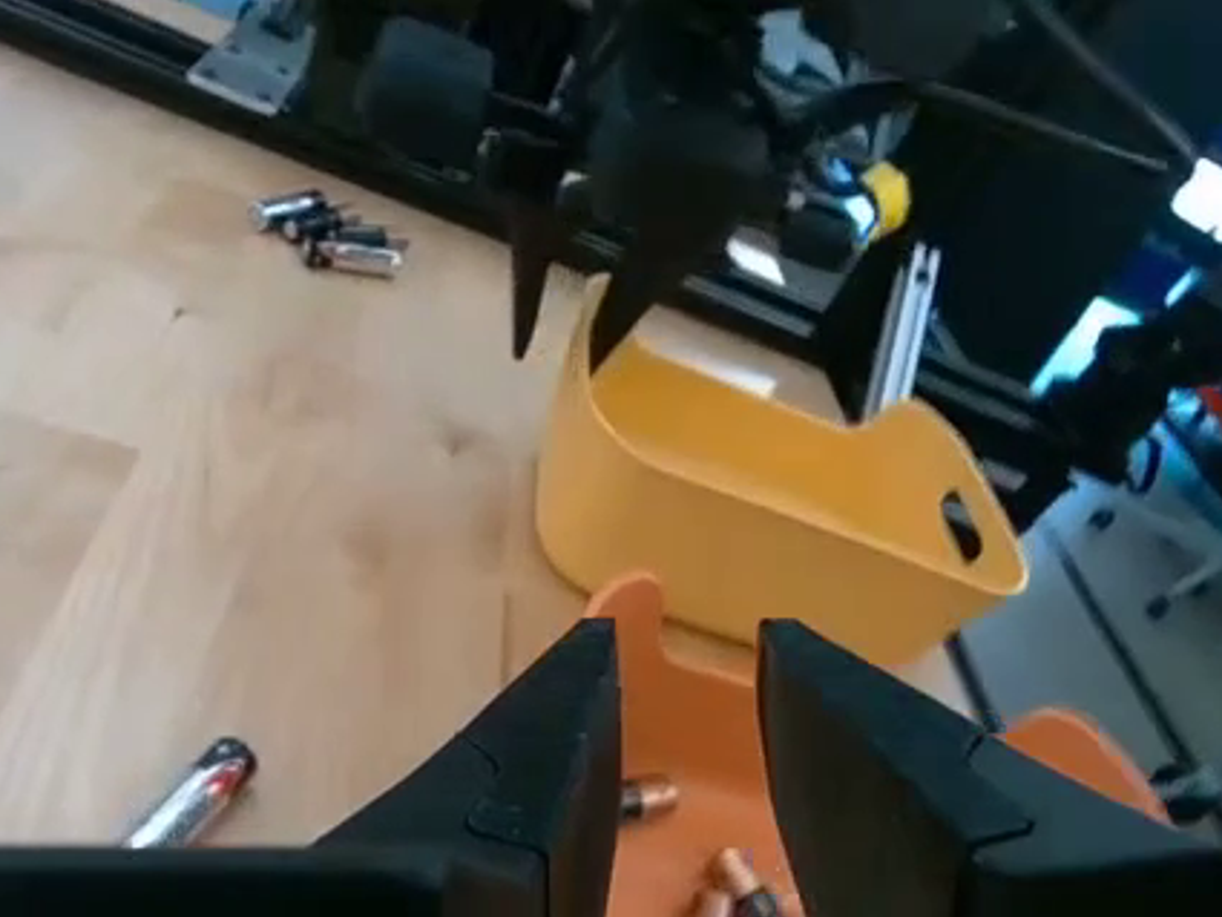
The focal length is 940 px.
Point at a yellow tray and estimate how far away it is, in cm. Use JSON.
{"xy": [795, 518], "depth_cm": 34.1}
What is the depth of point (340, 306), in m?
0.458
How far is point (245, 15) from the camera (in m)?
0.603
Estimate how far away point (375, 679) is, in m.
0.306
